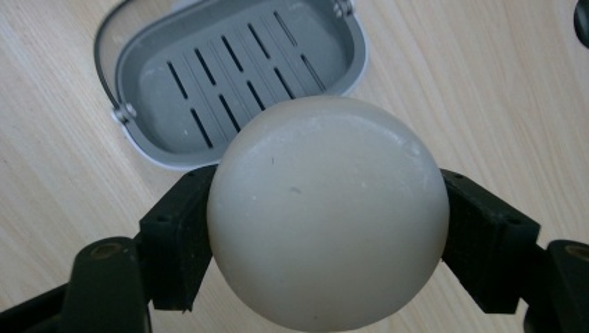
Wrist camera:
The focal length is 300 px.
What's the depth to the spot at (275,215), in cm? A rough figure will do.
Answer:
Approx. 7 centimetres
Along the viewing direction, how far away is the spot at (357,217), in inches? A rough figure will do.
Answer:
Approx. 3 inches
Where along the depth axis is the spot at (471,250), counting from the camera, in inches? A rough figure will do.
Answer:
Approx. 3 inches
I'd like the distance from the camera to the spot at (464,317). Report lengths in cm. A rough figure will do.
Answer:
Approx. 24 centimetres
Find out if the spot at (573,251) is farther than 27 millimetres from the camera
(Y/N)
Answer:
Y
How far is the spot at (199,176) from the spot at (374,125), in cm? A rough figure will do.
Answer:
Approx. 5 centimetres
